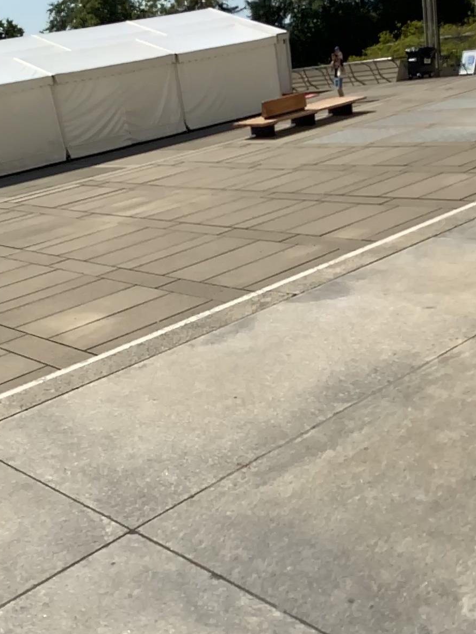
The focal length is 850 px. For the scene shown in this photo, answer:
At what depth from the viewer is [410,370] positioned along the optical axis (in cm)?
352

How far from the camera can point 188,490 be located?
287cm

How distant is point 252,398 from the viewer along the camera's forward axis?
352 cm

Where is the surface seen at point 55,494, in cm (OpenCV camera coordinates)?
(-67, 65, 307)

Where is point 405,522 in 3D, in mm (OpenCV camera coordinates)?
(507, 623, 2508)

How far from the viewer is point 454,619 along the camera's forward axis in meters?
2.06

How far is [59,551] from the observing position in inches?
104

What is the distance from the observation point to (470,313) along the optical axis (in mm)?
4099

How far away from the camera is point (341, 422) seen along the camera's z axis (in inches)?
125

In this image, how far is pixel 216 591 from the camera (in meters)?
2.34

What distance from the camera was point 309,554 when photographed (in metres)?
2.43

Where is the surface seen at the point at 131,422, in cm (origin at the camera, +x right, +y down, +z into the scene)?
(-43, 43, 342)
